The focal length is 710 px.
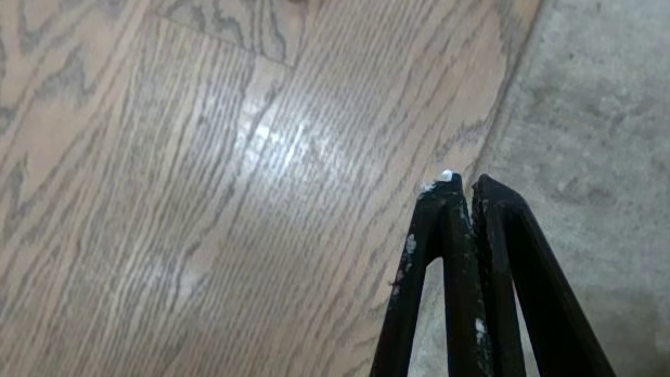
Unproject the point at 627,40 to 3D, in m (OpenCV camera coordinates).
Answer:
(0.229, -0.117, 0.552)

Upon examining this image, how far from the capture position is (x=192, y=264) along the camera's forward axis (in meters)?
0.592

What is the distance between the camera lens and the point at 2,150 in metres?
0.613

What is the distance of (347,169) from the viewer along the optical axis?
57.9 centimetres

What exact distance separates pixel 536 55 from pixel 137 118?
0.324m

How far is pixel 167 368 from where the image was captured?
1.944ft

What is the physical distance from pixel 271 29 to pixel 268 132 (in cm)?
8.3

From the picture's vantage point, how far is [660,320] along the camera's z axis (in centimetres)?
54.0

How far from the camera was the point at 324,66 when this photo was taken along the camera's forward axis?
58.4 cm

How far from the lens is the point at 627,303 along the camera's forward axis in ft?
1.782

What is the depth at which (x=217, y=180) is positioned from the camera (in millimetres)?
591

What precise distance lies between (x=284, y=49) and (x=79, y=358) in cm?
30.4

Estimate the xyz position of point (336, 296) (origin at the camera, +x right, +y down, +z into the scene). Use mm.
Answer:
(0, 88, 576)

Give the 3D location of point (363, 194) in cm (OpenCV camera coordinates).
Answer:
(2.2, 0.6, 57.7)

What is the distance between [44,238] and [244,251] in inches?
6.49

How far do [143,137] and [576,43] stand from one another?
35.4cm

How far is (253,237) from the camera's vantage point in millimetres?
586

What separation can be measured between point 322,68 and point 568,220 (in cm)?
23.1
